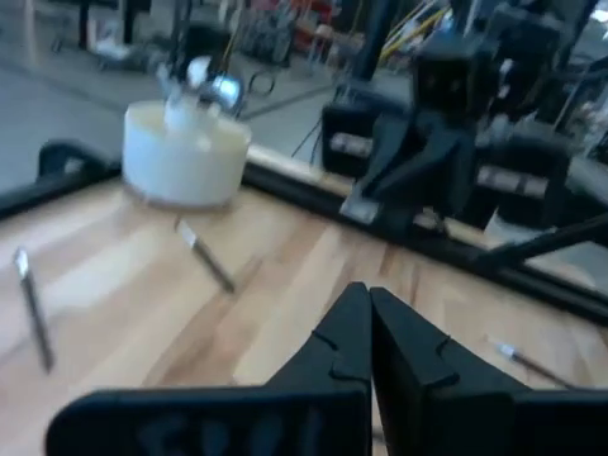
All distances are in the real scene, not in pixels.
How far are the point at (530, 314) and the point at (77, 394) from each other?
About 50.2 centimeters apart.

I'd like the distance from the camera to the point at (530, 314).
About 51.3 centimeters from the camera.

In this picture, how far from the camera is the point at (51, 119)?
268.6 centimeters.

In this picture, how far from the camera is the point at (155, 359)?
Depth: 32.1 centimeters.

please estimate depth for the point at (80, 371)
It's about 29.7 centimeters away.

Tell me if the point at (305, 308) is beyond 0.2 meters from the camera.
yes

